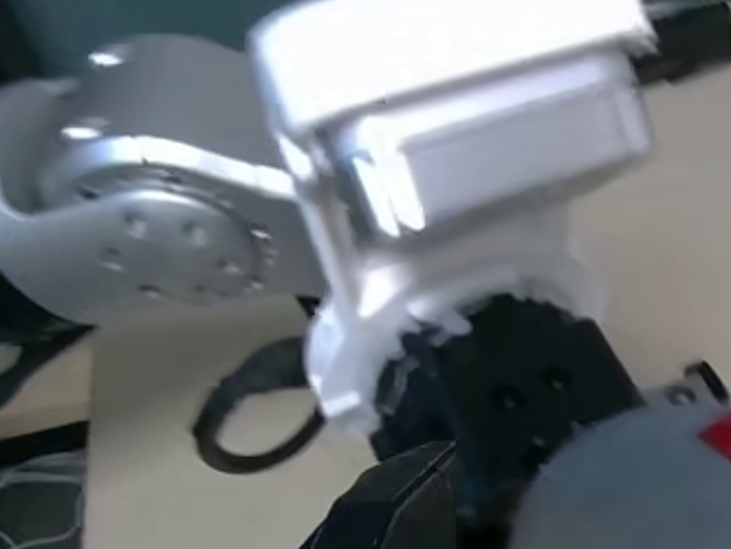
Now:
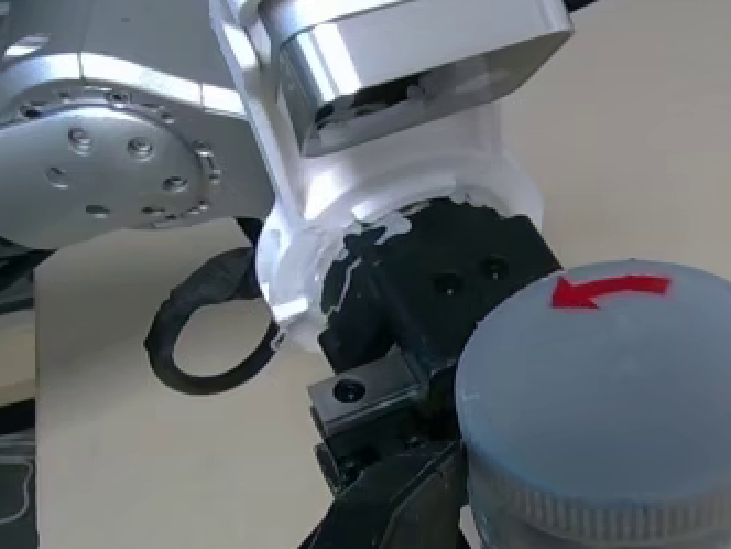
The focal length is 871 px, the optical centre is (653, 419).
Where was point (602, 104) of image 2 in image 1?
[661, 161]
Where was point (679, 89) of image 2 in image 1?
out of view
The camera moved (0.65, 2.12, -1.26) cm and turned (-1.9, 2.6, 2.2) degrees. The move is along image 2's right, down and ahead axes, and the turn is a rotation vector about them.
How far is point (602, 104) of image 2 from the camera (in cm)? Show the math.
Same point in image 1: (661, 161)
Lens distortion: small
Corrected for the turn = (661, 161) rotated by (1.9, -2.6, -2.2) degrees = (611, 130)
Shift in y = 130 - 104 = 26 px
Pixels from centre = 130 - 419 = -289 px
Depth = (focal length * move down - pixels from centre * move ahead) / shift = (871 * 2.12 - (-289) * (-1.26)) / 26 = (1846.52 - 364.14) / 26 = 1482.38 / 26 = 57.0 cm
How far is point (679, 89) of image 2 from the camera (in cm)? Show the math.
Same point in image 1: out of view, so can't triangulate
Depth by eye: about 60.0 cm
